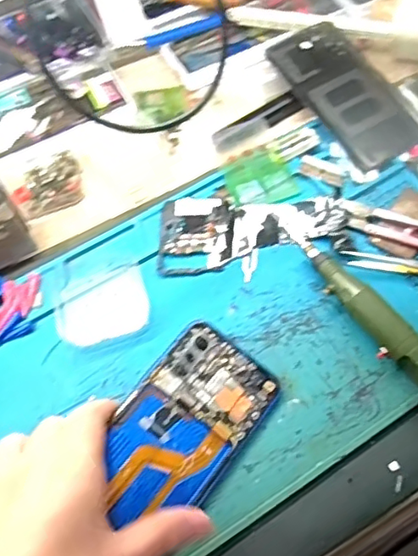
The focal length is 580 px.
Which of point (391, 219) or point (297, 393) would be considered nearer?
point (297, 393)

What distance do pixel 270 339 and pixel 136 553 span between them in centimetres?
16.3

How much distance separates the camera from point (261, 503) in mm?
348

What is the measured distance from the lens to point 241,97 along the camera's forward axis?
0.54m

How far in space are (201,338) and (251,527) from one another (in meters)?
0.12

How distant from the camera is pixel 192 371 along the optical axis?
1.219ft

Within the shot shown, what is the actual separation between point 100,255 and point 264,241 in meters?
0.12

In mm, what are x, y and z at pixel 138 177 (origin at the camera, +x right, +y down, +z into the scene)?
(-57, -85, 513)

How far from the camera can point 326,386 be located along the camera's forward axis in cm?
37.6

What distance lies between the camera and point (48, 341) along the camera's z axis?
432 mm

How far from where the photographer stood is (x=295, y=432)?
364 millimetres

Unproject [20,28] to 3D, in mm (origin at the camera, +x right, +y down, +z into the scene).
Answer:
(-185, -251, 630)

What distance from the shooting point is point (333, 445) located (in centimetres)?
35.6

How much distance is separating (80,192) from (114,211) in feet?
0.11

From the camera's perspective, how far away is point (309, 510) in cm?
34.2

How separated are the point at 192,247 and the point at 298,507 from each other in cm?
20.5

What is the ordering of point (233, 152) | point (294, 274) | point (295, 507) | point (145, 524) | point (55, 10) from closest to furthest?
point (145, 524) → point (295, 507) → point (294, 274) → point (233, 152) → point (55, 10)

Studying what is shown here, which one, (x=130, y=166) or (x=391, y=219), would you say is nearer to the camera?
(x=391, y=219)

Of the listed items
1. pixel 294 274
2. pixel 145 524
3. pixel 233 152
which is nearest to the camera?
pixel 145 524

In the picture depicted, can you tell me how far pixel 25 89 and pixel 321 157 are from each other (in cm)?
28.8

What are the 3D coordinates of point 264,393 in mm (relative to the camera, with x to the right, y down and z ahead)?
(37, 75, 373)

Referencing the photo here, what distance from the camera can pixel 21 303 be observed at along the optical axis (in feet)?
1.47

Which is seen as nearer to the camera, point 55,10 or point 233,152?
point 233,152
